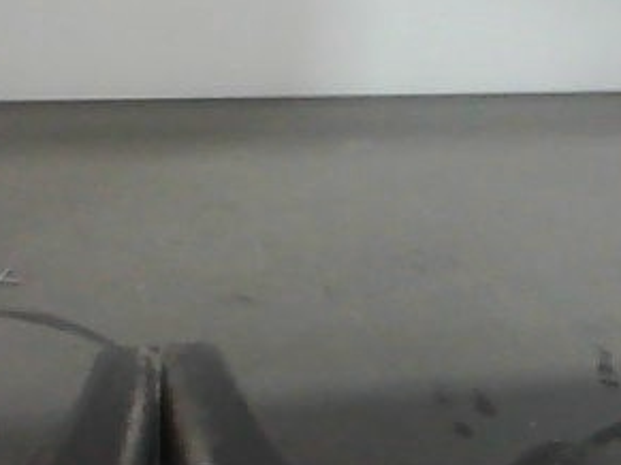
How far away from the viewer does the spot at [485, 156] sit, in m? It's 0.867 m away.
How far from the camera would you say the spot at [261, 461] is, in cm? Its depth is about 9.3 cm.
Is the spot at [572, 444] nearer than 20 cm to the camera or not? nope
